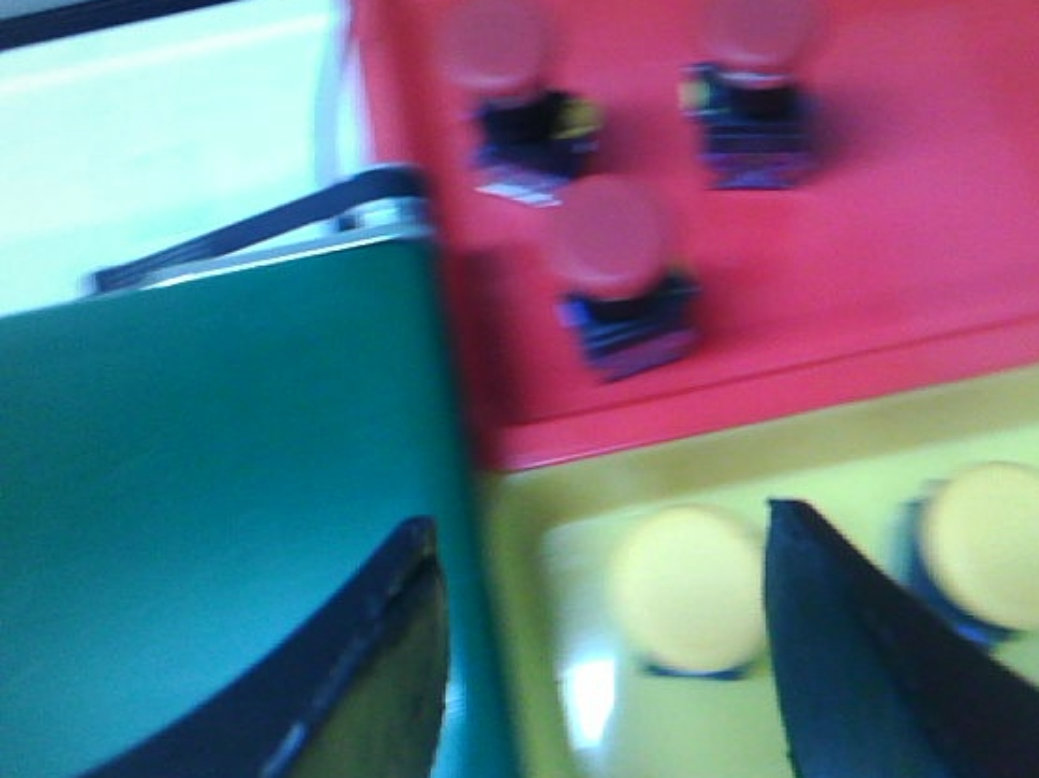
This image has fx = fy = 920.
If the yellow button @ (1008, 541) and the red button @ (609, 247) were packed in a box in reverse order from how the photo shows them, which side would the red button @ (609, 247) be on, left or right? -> right
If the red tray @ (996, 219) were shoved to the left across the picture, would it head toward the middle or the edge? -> the middle
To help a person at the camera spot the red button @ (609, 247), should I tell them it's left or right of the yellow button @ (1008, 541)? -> left
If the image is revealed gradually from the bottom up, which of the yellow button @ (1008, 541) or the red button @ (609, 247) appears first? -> the yellow button
